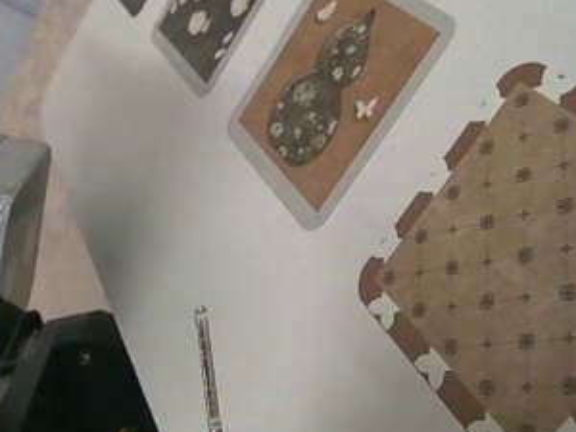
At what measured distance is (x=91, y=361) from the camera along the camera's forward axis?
7.82 inches

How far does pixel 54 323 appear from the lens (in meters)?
0.208

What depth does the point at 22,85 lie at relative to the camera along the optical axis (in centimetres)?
51.6

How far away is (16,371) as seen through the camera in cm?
18.5

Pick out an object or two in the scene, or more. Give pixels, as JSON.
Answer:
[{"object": "key", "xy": [208, 386]}]

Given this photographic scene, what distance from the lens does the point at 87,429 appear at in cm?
19.9

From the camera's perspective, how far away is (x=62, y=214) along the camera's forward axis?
40.0 cm
